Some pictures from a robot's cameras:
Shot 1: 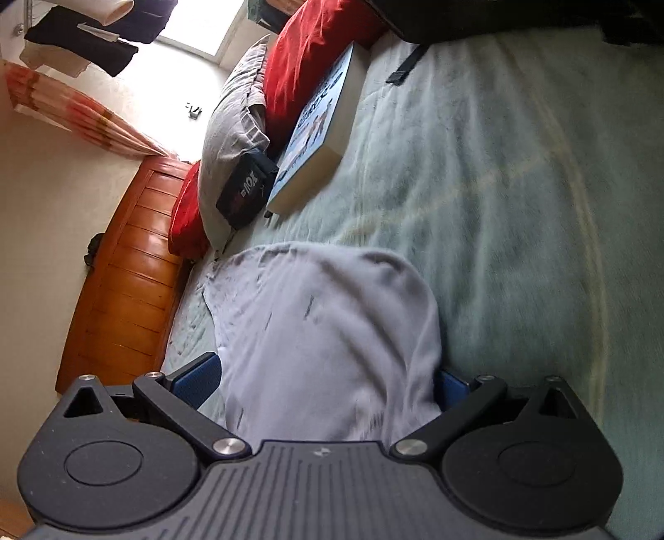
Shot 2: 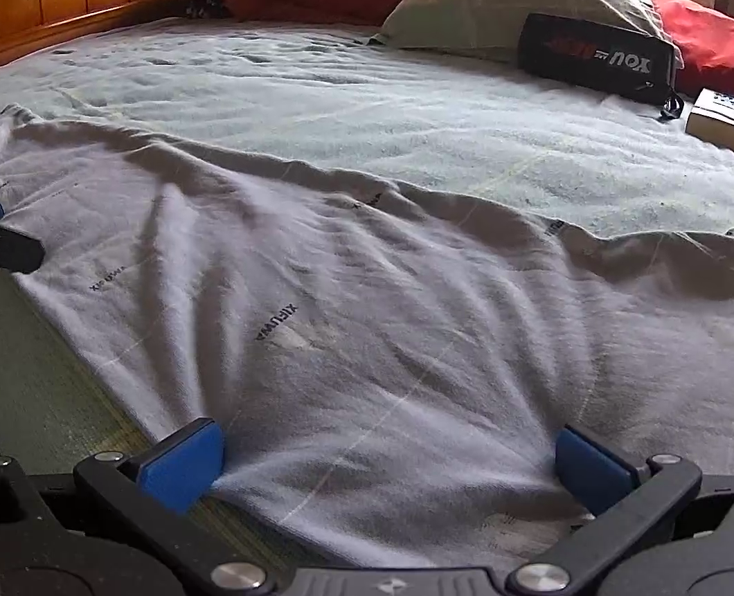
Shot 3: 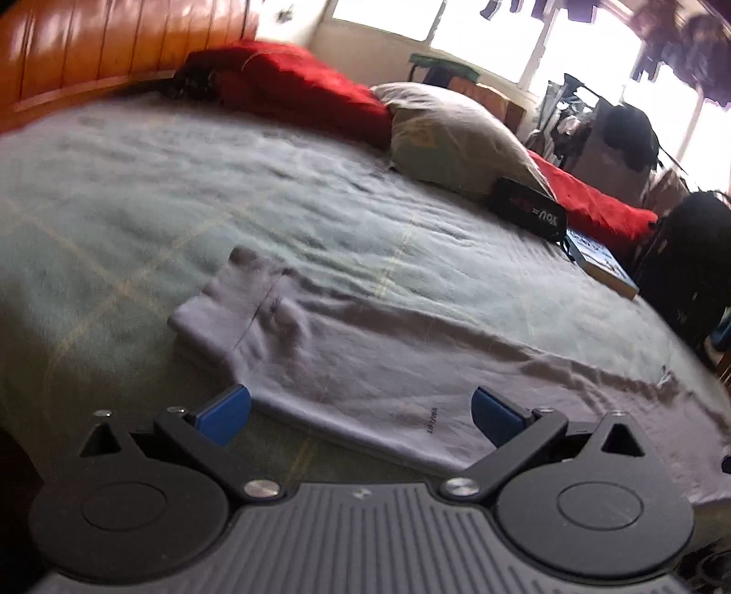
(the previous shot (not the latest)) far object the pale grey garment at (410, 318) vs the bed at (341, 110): bed
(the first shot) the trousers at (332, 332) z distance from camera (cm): 20.2
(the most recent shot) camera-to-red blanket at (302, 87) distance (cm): 71.8
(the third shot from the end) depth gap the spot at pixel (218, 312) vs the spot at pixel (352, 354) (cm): 40.3
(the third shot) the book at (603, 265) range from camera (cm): 64.0
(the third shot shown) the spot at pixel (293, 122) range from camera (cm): 74.7
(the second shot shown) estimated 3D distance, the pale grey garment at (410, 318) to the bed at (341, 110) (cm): 27.0
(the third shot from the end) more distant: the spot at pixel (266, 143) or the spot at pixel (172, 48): spot at pixel (172, 48)
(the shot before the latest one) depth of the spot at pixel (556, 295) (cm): 19.3
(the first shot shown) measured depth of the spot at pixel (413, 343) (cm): 14.6
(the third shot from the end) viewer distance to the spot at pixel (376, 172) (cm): 23.6
